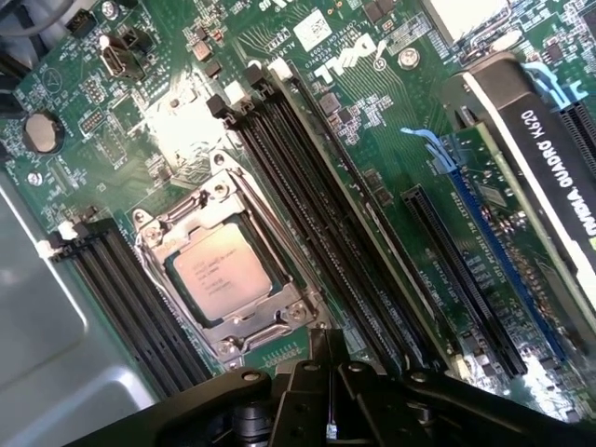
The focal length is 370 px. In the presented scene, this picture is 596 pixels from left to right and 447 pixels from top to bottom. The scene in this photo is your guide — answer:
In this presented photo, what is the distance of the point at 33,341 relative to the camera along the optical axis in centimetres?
18.3

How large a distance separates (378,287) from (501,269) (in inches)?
2.06

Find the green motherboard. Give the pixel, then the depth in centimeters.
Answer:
(391, 121), 15.4 centimeters

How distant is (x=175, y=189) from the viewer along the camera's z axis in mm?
186

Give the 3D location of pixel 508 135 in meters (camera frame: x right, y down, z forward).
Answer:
(0.048, -0.021, 0.082)

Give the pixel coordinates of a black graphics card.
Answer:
(550, 167)

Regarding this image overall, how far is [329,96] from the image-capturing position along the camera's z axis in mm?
157

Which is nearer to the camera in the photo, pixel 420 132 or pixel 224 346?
pixel 420 132

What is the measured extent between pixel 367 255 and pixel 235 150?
0.258 ft

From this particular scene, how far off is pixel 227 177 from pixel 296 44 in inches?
2.60

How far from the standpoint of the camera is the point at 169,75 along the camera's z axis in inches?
6.88

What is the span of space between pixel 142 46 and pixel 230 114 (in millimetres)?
60

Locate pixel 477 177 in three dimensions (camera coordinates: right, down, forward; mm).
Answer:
(56, -16, 114)

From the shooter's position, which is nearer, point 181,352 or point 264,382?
point 264,382

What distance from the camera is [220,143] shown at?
0.175 metres

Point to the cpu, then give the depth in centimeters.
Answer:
(223, 274), 18.0 centimeters

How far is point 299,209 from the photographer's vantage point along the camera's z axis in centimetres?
16.7

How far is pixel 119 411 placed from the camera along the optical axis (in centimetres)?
20.4

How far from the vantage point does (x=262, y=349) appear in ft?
0.627

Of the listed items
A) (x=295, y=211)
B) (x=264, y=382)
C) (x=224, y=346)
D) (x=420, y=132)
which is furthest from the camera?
(x=224, y=346)
